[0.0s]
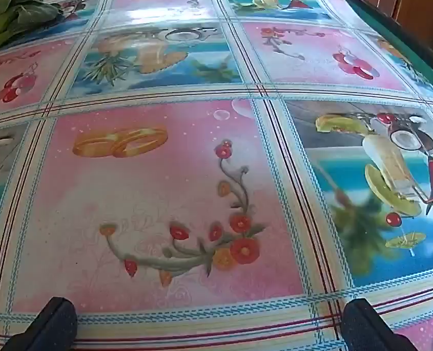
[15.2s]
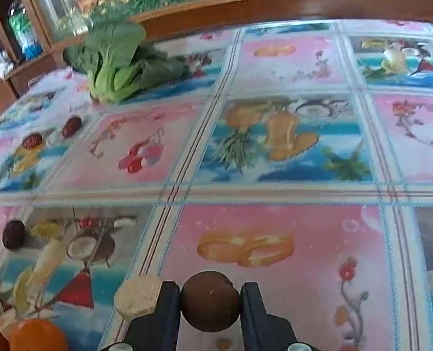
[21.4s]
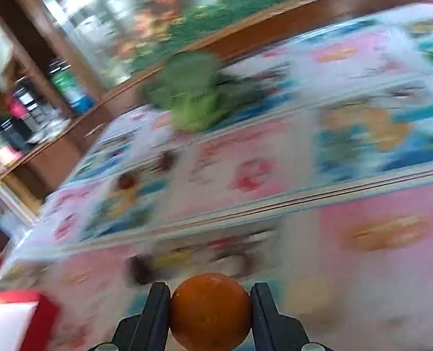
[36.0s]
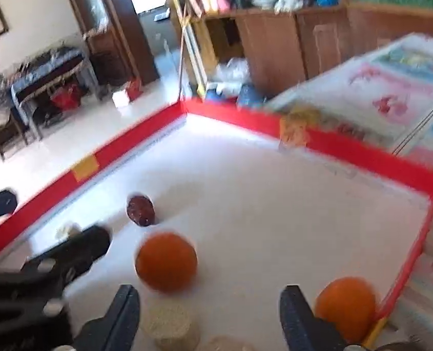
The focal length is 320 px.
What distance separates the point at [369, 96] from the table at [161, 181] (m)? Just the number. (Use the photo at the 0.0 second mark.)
0.169
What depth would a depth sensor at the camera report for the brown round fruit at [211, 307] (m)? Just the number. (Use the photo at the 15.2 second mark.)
0.106
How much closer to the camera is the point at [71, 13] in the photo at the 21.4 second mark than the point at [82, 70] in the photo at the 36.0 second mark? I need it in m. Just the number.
2.162
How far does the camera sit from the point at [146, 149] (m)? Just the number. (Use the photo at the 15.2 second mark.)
0.273
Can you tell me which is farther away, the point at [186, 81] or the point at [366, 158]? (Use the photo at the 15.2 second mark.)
point at [186, 81]
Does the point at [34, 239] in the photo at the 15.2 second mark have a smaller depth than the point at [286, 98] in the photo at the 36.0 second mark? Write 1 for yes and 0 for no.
1
